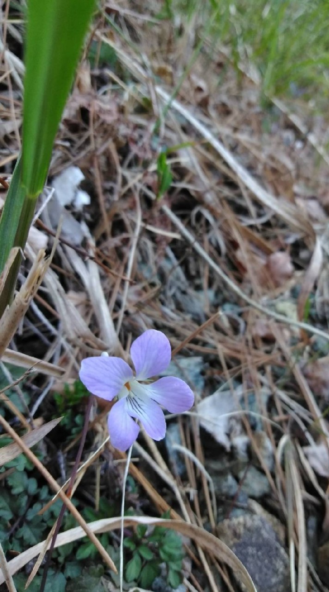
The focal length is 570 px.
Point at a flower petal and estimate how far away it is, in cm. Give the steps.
Location: (146, 412)
Endpoints: (130, 383), (162, 437)
Span in the image = √((162 - 130)² + (437 - 383)²) = 63 px
True span ≈ 1.1 cm
Depth = focal length · true span / span in the image = 570 · 1.1 / 63 = 10.0 cm
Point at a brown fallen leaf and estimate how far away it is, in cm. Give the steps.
Location: (278, 268)
Endpoints: (276, 287), (281, 251)
Span in the image = √((281 - 276)² + (287 - 251)²) = 36 px
True span ≈ 1.1 cm
Depth = focal length · true span / span in the image = 570 · 1.1 / 36 = 17.4 cm
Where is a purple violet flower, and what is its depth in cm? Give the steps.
Location: (136, 388)
Endpoints: (130, 445), (137, 337)
Span in the image = √((137 - 130)² + (445 - 337)²) = 108 px
True span ≈ 1.8 cm
Depth = focal length · true span / span in the image = 570 · 1.8 / 108 = 9.5 cm
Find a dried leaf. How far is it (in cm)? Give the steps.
Location: (310, 278)
Endpoints: (298, 319), (318, 237)
Span in the image = √((318 - 298)² + (319 - 237)²) = 84 px
True span ≈ 2.5 cm
Depth = focal length · true span / span in the image = 570 · 2.5 / 84 = 17.0 cm
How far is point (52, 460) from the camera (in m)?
0.109
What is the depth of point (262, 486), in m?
0.129
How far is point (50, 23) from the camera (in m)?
0.068
